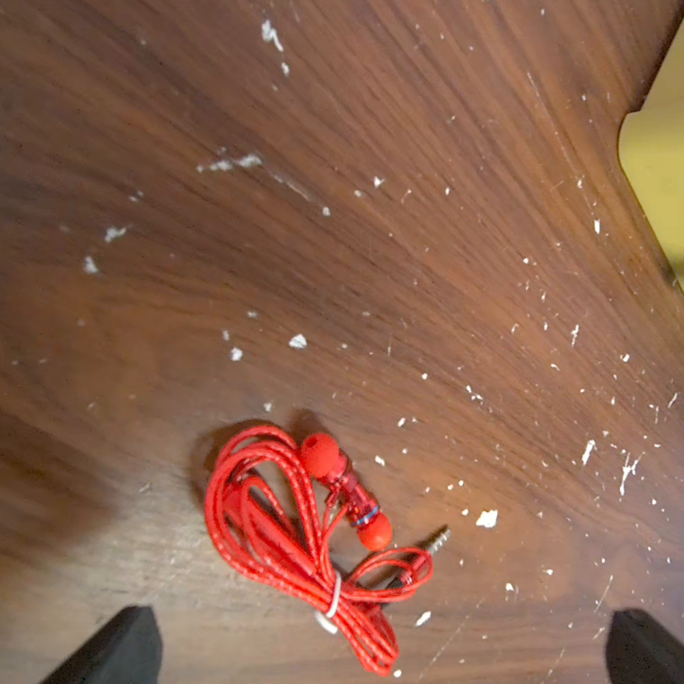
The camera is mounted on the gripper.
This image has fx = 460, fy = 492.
What advance is still needed to bring the fingertips level with the red earphones at (299, 535)?
A. 0.043 metres
B. 0.096 metres
C. 0.064 metres
A.
how much left or right till im lined up with the red earphones at (299, 535)
A. left: 0.030 metres
B. right: 0.030 metres
A.
